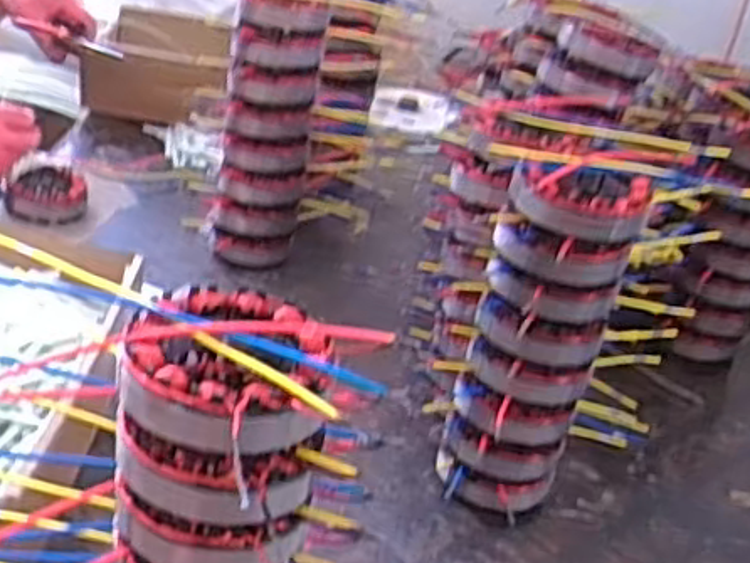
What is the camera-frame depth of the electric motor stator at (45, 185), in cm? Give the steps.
Opposite edges: (2, 191), (88, 191)
Real size across the line of sight ≈ 9.2 cm
Size in the image = 88 - 2 = 86 px
Focal length ≈ 960 px
Distance = focal length · real size / size in the image = 960 · 9.2 / 86 = 102.7 cm
